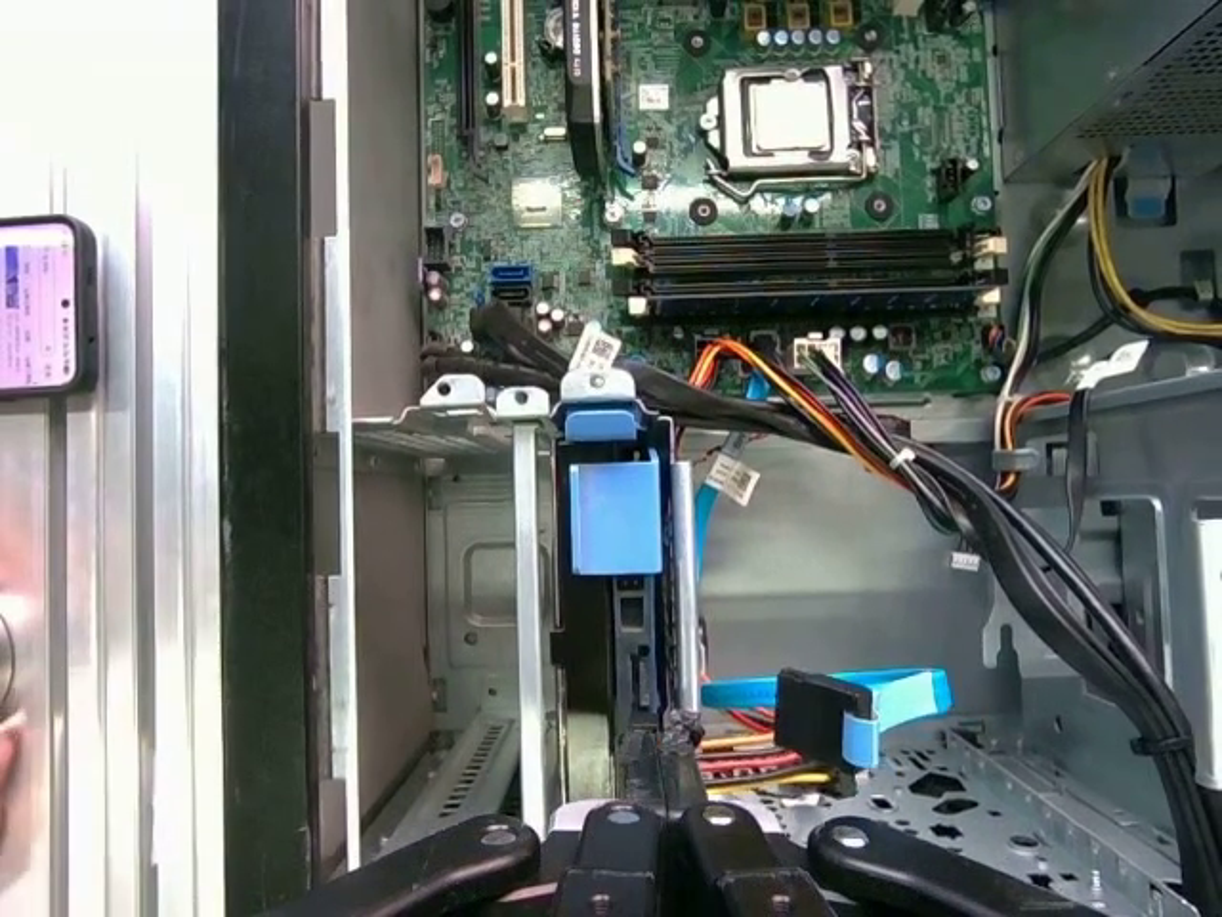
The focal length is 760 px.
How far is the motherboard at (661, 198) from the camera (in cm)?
32.3
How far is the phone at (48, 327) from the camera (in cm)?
33.3
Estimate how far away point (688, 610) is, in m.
0.19
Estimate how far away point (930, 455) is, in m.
0.27
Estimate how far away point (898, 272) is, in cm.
31.5
